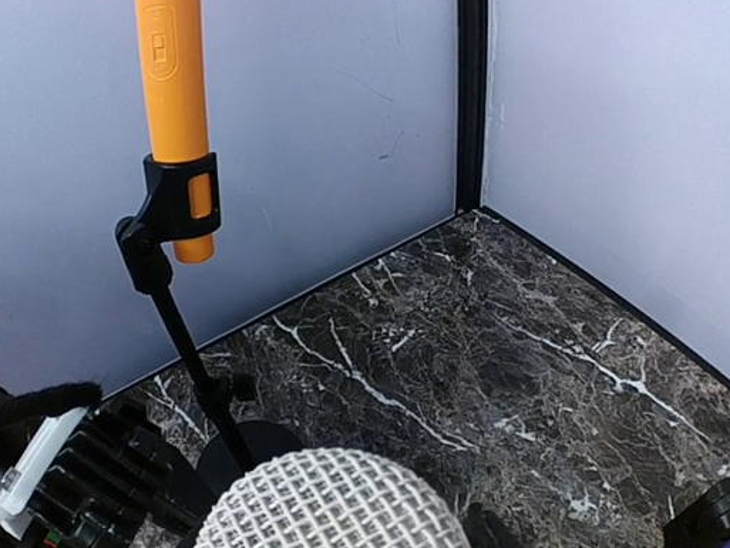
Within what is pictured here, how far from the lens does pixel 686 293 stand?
1.625 ft

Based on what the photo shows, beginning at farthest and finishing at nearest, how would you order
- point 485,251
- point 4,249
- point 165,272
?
point 485,251, point 4,249, point 165,272

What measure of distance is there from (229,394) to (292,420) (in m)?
0.16

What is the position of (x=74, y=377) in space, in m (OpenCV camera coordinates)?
(-0.356, 0.126, 0.517)

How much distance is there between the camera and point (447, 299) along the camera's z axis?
58.9cm

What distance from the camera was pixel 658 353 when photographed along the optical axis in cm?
49.7

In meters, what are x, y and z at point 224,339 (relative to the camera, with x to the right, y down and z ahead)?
(-0.169, 0.078, 0.565)

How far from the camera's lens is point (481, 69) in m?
0.62

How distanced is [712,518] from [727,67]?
0.42 meters

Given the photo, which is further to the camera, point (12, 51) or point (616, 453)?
point (616, 453)

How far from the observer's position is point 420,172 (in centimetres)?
69.5

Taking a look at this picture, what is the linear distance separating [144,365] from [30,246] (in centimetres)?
22.3

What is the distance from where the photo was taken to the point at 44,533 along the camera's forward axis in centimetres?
13.7

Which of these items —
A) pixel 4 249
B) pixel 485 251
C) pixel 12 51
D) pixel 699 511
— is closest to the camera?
pixel 699 511

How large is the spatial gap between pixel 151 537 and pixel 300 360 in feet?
0.82

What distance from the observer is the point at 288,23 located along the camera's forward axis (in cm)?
46.1

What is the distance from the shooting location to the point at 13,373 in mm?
460

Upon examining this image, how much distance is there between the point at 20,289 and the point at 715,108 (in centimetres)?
73.3

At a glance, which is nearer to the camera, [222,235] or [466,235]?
[222,235]

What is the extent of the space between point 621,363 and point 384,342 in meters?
0.27

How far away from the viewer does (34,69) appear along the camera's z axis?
336mm

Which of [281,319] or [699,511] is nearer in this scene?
[699,511]

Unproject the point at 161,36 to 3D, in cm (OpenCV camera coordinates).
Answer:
(-9.8, -11.7, 20.5)
